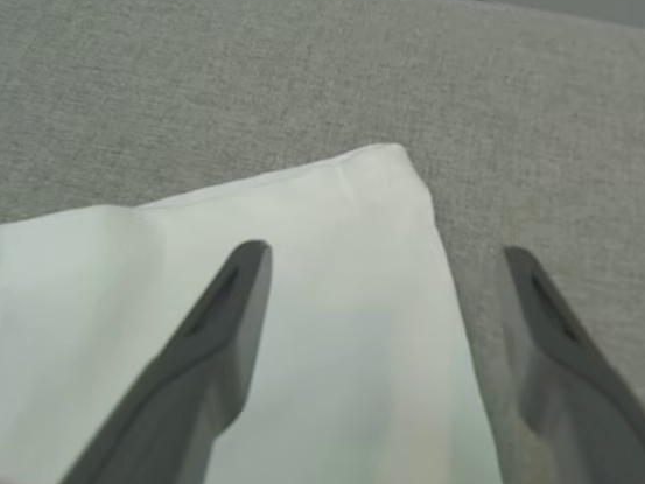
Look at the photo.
Please give distance of the spot at column 261, row 16 from the spot at column 233, row 113.
A) 8.8 centimetres
B) 4.2 centimetres
C) 2.0 centimetres
B)
How far back from the white sleeve @ column 112, row 304 is the spot at column 261, row 16 along the optical axis?
A) 4.6 centimetres
B) 10.1 centimetres
C) 15.0 centimetres
D) 6.8 centimetres
A)
The white sleeve @ column 112, row 304 and the spot at column 35, row 133: distance?
A) 1.7 centimetres
B) 6.6 centimetres
C) 3.3 centimetres
B)
Give me the depth of the spot at column 233, row 113.
A) 17.6 centimetres
B) 38.9 centimetres
C) 26.2 centimetres
A)
Straight-line distance, the spot at column 593, row 93 to the spot at column 78, row 376?
A) 16.6 centimetres
B) 8.6 centimetres
A)
